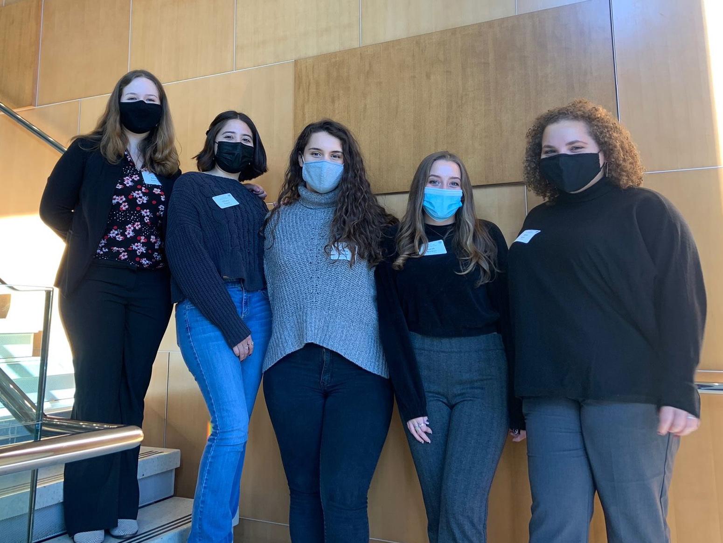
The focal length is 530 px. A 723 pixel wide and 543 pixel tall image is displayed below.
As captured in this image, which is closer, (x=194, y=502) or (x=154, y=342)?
(x=194, y=502)

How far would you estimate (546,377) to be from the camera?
4.99 feet

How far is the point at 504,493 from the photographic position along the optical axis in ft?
6.93

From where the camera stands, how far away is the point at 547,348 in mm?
1543

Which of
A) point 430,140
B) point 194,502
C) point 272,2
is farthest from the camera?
point 272,2

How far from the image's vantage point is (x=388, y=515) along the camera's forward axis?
2.28 metres

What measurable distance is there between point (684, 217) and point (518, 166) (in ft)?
2.09

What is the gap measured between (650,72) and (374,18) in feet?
4.07

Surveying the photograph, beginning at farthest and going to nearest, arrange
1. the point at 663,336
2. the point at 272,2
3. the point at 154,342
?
the point at 272,2, the point at 154,342, the point at 663,336

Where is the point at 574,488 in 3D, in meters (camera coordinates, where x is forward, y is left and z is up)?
(1.46, -0.58, -0.59)

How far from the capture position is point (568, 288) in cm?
154

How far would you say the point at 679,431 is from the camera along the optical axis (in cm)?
136

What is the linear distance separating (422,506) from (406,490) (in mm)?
88

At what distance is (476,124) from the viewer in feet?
7.45

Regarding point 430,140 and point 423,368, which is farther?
point 430,140

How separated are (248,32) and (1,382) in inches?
91.4

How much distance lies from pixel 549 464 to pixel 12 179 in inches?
123

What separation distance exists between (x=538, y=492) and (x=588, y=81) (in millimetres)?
1568

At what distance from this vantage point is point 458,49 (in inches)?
92.0

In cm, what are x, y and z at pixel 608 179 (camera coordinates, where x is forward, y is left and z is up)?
(162, -75, 28)

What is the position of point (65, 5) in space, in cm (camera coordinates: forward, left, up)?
(335, 186, 166)

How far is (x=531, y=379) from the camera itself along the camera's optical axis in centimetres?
155

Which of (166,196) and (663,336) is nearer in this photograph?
(663,336)
